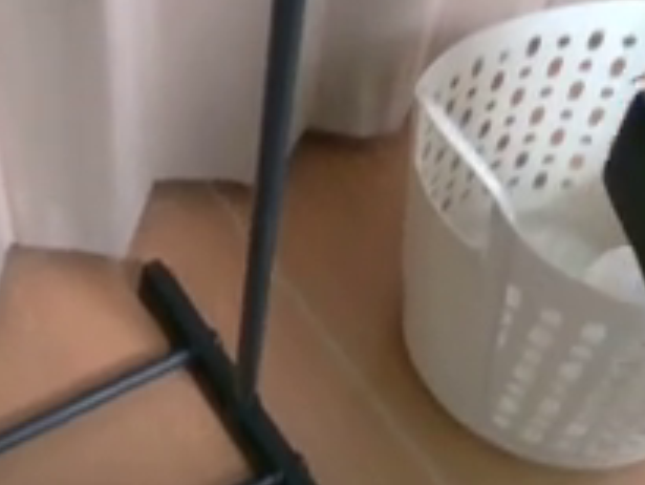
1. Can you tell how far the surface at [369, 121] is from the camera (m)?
That's 1.321 m.
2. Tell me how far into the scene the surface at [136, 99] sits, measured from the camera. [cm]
Its depth is about 104.4 cm.
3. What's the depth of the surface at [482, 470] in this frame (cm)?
The depth is 109.5 cm.
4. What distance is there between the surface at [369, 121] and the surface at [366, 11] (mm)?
My estimate is 176 mm.
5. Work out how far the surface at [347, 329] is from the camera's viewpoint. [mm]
It's about 1187 mm away.
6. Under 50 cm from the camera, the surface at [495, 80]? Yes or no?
No
